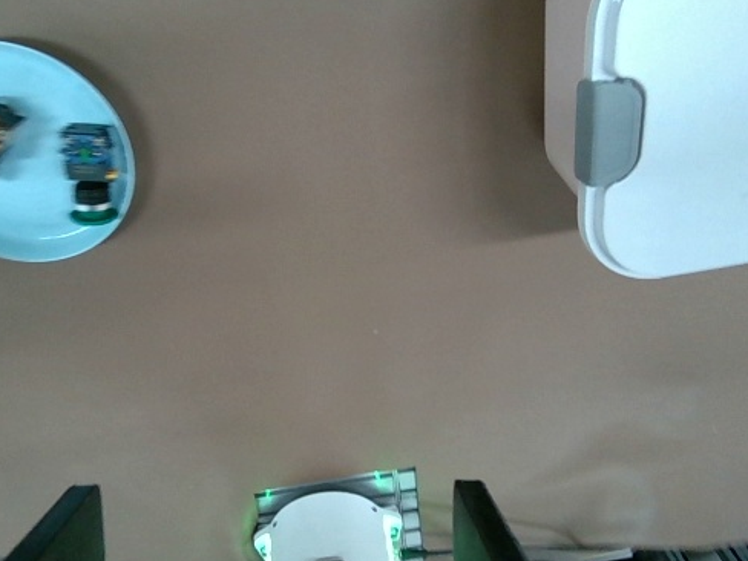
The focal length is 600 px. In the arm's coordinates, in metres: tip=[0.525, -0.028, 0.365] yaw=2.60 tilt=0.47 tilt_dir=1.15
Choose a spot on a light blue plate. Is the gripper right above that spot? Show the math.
Light blue plate: pixel (16, 219)
Spot straight below the gripper: (277, 104)
Error right in the image ≈ -0.235 m
Error up in the image ≈ -0.093 m
Image right, in the arm's axes = (cos(yaw), sin(yaw)) = (cos(2.60), sin(2.60)) = (-0.857, 0.516)
Image up, in the arm's axes = (-sin(yaw), cos(yaw)) = (-0.516, -0.857)
Move = error right * image right + error up * image up = -0.235 * (-0.857, 0.516) + (-0.093) * (-0.516, -0.857) = (0.249, -0.042) m
Target = tip + move = (0.525, -0.028) + (0.249, -0.042) = (0.774, -0.070) m
Distance to move = sqrt(0.249^2 + (-0.042)^2) = 0.253 m
Lined up (within 0.02 m)? 0.253 >= 0.02, so no
